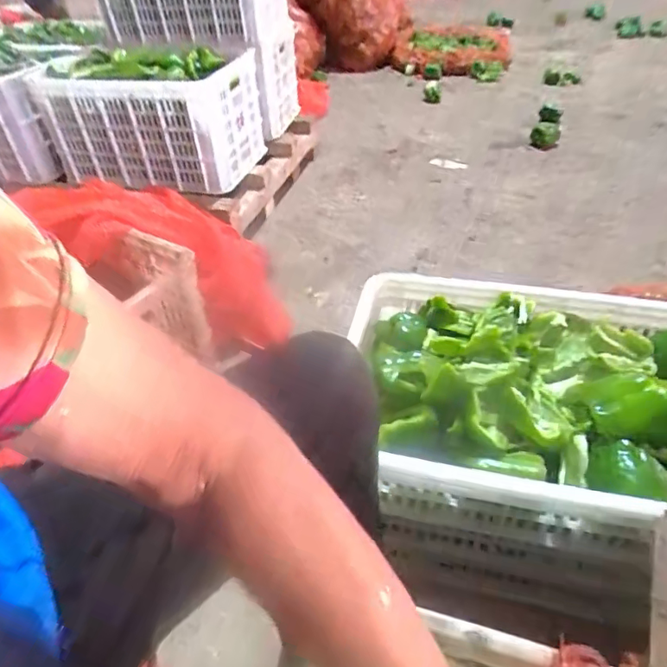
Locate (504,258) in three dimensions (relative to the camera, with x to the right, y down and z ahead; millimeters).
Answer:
(461, -202, 1372)

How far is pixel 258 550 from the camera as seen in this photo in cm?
26.0

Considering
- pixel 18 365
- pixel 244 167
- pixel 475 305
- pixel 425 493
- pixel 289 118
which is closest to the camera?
pixel 18 365

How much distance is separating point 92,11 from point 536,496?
2.396m

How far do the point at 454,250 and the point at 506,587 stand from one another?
37.99 inches

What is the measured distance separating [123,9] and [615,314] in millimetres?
1388

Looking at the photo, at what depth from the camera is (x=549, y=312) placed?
2.473ft

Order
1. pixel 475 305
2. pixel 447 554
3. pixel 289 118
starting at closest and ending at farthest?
1. pixel 447 554
2. pixel 475 305
3. pixel 289 118

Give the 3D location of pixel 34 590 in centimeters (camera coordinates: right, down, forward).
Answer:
(-19.2, 16.5, 32.6)

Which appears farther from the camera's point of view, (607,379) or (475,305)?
(475,305)

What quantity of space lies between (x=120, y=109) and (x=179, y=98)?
0.161 meters

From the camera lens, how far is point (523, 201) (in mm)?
1671

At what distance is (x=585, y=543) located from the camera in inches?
23.50

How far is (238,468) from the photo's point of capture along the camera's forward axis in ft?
0.862

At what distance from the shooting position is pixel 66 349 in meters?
0.211

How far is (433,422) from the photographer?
638 millimetres

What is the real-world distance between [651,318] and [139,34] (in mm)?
1378

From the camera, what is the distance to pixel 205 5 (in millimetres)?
1256

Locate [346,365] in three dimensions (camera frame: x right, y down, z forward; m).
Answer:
(0.012, 0.031, 0.497)

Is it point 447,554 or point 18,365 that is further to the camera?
point 447,554

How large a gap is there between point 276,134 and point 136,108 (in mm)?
488

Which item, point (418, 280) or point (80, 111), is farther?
point (80, 111)

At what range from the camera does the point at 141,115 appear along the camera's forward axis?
1.219 meters
